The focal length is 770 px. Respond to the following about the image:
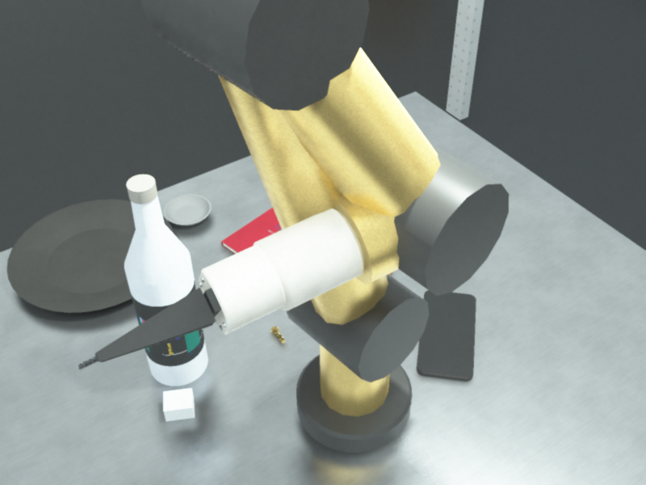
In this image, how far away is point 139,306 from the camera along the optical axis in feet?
2.981

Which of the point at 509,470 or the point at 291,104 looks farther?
the point at 509,470

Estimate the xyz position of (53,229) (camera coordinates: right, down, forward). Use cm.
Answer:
(-42.0, -2.0, 120.6)

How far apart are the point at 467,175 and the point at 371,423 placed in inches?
15.48

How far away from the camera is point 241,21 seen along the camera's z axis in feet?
1.536

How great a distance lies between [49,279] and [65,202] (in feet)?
4.892

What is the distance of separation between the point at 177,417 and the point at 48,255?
378 millimetres

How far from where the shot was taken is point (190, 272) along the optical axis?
0.907 meters

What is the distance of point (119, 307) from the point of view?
3.610 ft

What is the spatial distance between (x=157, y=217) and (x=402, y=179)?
1.116 ft

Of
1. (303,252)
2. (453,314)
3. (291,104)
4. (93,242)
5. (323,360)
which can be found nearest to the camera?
(291,104)

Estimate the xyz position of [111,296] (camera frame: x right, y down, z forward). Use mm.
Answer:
(-301, 76, 1101)

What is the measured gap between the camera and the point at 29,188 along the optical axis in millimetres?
2604

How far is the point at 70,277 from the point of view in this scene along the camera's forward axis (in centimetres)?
114.0

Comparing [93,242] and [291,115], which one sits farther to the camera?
[93,242]

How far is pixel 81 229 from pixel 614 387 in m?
0.810

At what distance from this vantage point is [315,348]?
1.041 meters

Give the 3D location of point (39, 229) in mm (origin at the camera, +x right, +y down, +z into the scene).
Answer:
(-440, -21, 1200)

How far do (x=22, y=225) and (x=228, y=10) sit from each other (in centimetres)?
218.4

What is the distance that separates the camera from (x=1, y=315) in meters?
1.091

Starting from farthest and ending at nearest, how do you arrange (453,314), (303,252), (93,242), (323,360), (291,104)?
(93,242) > (453,314) > (323,360) > (303,252) > (291,104)

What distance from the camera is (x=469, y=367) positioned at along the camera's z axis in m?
1.005

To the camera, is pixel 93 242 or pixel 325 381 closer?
pixel 325 381
